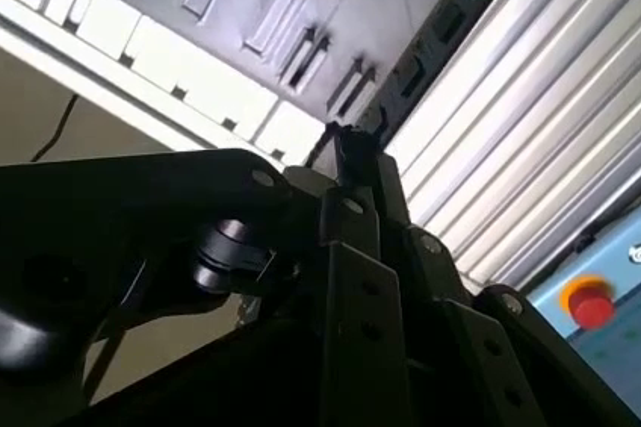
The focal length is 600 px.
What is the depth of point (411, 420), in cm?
7.0
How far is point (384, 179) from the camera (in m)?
0.146
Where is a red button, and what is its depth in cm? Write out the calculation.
Location: (591, 308)
Edge pixels: (584, 286), (598, 328)
Size in pixels = sqrt((598 - 584)**2 + (328 - 286)**2) = 44 px
Physical size ~ 3.0 cm
Distance from the camera = focal length * physical size / size in pixels = 600 * 3.0 / 44 = 40.9 cm
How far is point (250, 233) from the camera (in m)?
0.105
